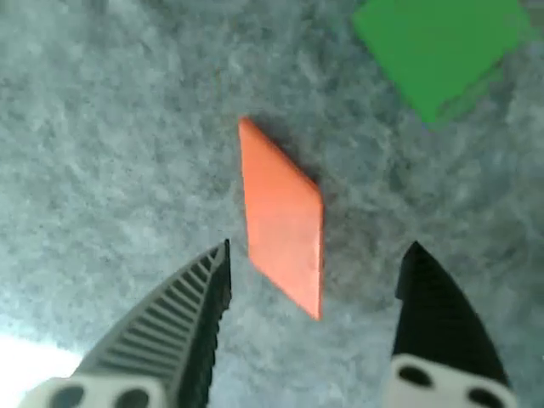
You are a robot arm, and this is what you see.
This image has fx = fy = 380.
Of the orange parallelogram at pixel column 282, row 221 and the green square at pixel column 437, row 46, the one in front from the camera's view is the green square.
The z-distance from the camera to the surface at column 348, row 387 is 6.9 inches.
The real-world distance between the green square at pixel column 437, row 46 and the orange parallelogram at pixel column 282, row 221 is approximately 2.8 inches.
